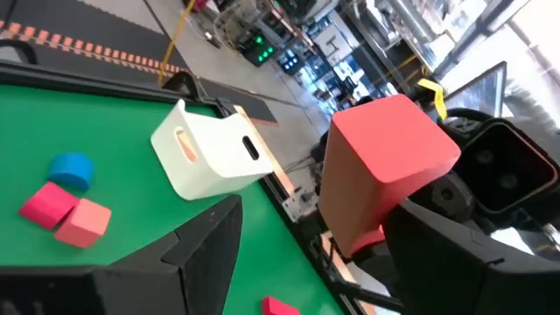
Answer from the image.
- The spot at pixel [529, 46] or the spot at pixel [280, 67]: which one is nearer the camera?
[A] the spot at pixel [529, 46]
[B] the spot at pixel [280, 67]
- [A]
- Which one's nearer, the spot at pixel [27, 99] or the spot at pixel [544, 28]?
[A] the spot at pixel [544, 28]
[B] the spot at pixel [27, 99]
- [B]
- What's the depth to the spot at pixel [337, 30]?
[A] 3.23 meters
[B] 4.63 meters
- [B]
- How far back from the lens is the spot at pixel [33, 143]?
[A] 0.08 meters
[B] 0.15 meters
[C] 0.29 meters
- [C]
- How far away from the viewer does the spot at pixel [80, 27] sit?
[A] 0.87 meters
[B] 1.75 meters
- [B]
